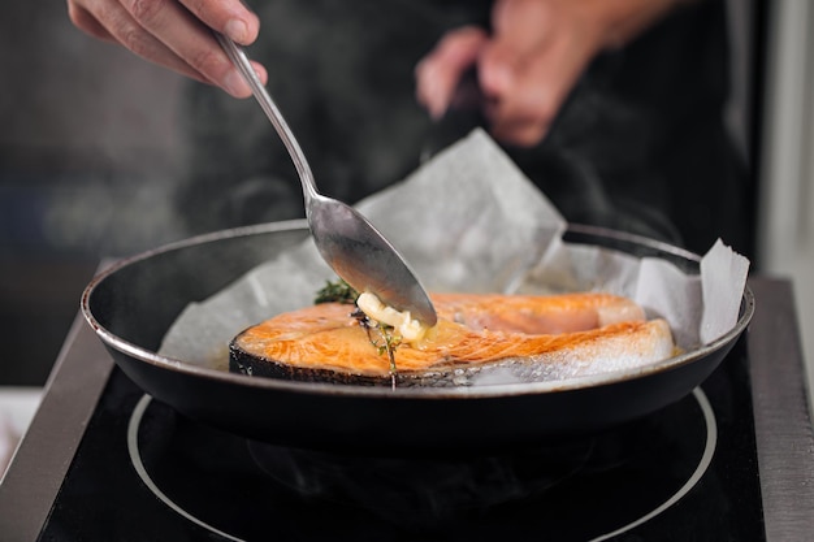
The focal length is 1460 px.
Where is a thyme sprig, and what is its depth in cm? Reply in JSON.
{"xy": [364, 321], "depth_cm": 57.6}
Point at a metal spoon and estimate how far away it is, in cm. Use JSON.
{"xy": [342, 222], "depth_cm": 57.8}
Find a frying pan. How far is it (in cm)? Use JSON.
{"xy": [368, 408], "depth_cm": 46.7}
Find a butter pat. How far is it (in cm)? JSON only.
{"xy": [392, 317], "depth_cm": 56.3}
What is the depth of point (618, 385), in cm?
47.7
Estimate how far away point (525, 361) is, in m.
0.552
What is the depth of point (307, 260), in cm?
67.8
